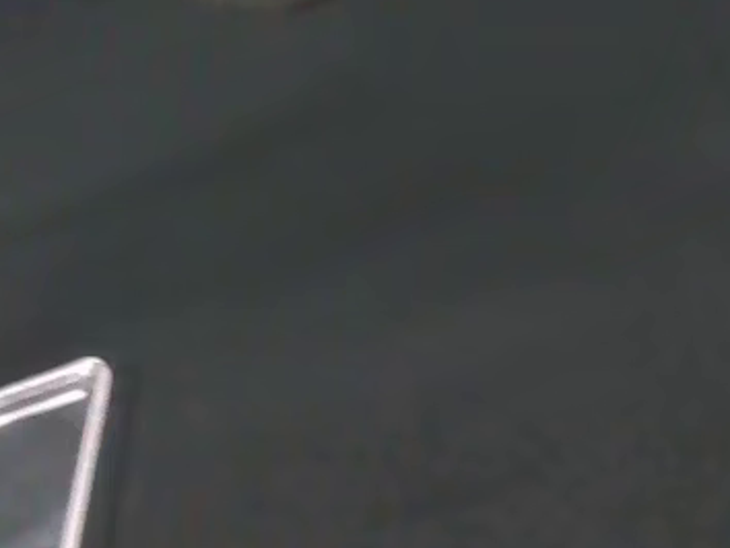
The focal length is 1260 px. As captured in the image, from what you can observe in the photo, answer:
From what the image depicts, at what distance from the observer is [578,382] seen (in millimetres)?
309

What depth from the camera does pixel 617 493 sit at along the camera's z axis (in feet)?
0.916

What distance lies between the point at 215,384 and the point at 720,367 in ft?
0.482

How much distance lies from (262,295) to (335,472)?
0.085 metres

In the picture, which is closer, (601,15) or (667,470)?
(667,470)

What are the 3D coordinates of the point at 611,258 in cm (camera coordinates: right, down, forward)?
(6.7, -0.4, 33.7)

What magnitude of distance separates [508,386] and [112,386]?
0.429 ft

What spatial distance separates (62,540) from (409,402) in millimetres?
97

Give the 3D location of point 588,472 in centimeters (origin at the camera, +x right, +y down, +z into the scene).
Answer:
(5.1, 4.6, 28.6)

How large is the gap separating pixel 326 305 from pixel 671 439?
0.124 meters

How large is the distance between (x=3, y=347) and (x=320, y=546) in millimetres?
167

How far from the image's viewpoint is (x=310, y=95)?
469 mm

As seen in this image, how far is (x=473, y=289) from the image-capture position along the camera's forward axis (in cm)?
35.1

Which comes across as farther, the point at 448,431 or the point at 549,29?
the point at 549,29

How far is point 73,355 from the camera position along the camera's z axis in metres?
0.407

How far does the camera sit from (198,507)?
1.090ft

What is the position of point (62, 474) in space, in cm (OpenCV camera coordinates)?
(-8.3, 5.6, 36.3)

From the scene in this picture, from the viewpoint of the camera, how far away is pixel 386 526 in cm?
30.1

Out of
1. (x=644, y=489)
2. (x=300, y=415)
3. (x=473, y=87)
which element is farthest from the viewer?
(x=473, y=87)

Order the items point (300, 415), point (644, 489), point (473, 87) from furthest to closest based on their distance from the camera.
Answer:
point (473, 87), point (300, 415), point (644, 489)

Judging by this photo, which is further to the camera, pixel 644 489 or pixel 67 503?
pixel 67 503

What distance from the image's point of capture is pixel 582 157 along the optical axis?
14.76 inches

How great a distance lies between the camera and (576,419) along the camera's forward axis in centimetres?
30.0
